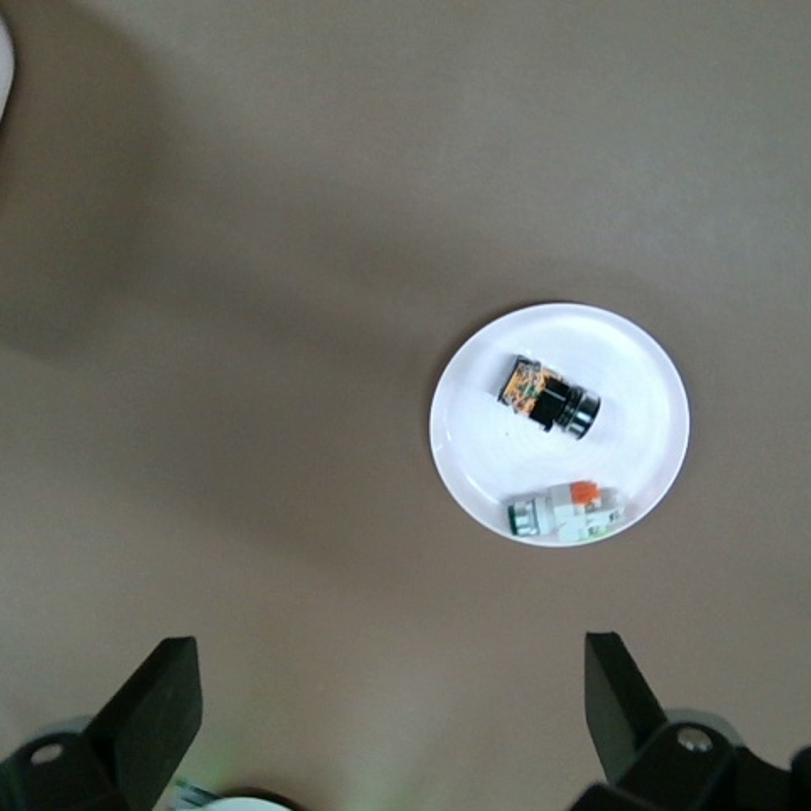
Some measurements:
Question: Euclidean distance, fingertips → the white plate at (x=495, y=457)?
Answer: The fingertips are 34.0 centimetres from the white plate at (x=495, y=457).

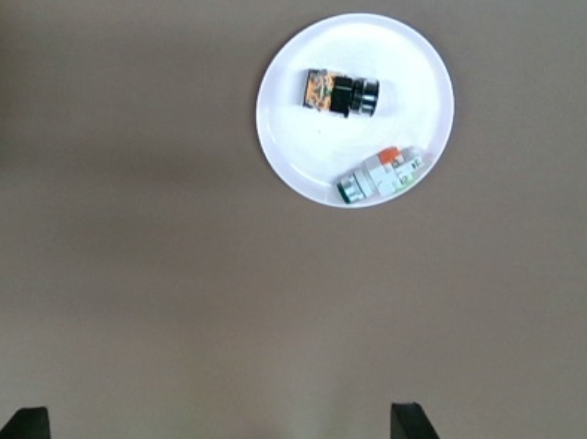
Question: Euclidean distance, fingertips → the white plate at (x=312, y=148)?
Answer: The fingertips are 42.7 centimetres from the white plate at (x=312, y=148).

